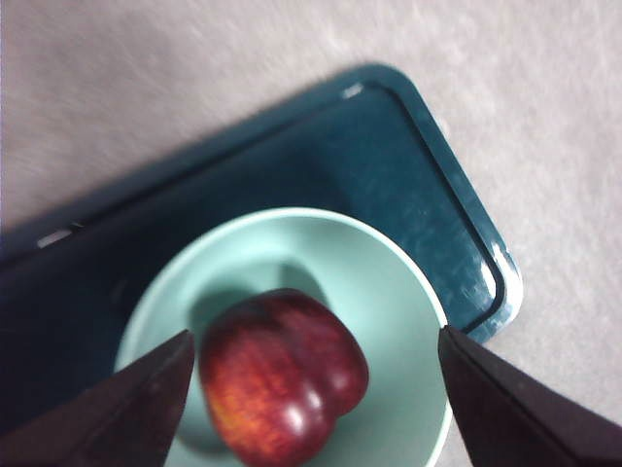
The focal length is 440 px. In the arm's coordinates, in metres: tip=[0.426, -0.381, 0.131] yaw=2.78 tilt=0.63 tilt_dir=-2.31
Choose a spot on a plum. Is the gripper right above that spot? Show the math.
Plum: pixel (283, 375)
Going straight down, the gripper lands at: (291, 339)
Error right in the picture: about -0.004 m
Error up in the picture: about -0.013 m
Picture right, in the arm's axes = (cos(yaw), sin(yaw)) = (cos(2.78), sin(2.78)) = (-0.935, 0.354)
Picture up, in the arm's axes = (-sin(yaw), cos(yaw)) = (-0.354, -0.935)
Move = error right * picture right + error up * picture up = -0.004 * (-0.935, 0.354) + (-0.013) * (-0.354, -0.935) = (0.008, 0.011) m
Goal = tip + move = (0.426, -0.381) + (0.008, 0.011) = (0.434, -0.370) m
Length of the move = sqrt(0.008^2 + 0.011^2) = 0.014 m
Lined up (within 0.02 m)? 0.014 < 0.02, so yes
